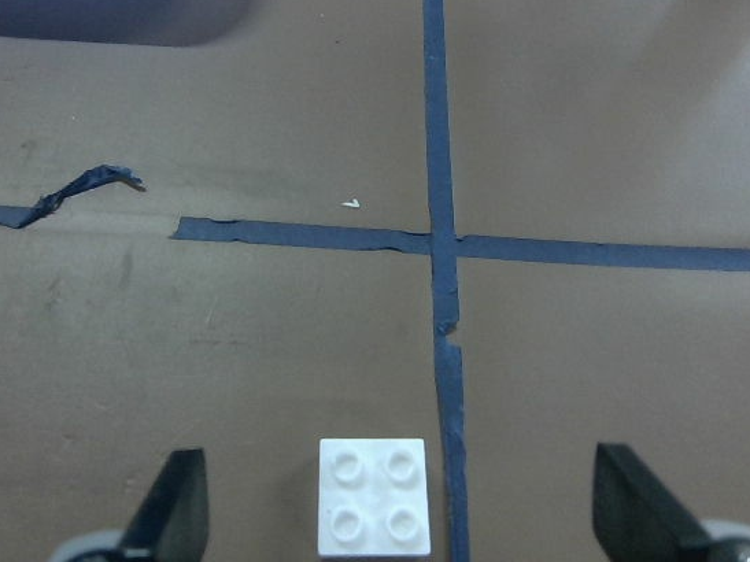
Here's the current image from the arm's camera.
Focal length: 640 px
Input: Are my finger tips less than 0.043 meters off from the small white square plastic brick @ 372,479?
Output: yes
